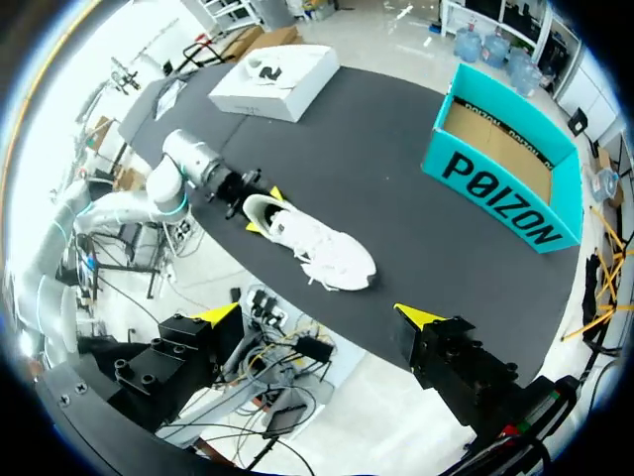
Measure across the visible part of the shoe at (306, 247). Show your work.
True span ≈ 27.4 cm
Edge pixels: (246, 215), (371, 282)
Apparent span = √((371 - 246)² + (282 - 215)²) = 142 px
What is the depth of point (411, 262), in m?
0.400
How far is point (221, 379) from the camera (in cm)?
88.6
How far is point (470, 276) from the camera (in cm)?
35.8
